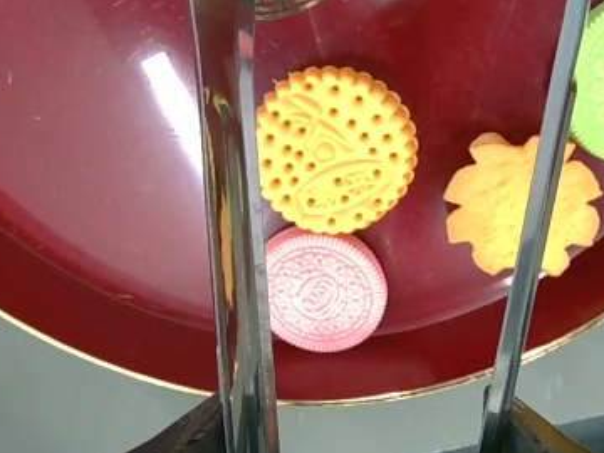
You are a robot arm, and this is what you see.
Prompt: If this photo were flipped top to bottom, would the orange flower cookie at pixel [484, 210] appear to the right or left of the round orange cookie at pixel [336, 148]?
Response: right

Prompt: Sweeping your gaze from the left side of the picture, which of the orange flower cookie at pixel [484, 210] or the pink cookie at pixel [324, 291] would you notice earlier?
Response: the pink cookie

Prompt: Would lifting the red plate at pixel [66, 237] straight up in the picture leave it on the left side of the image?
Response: yes

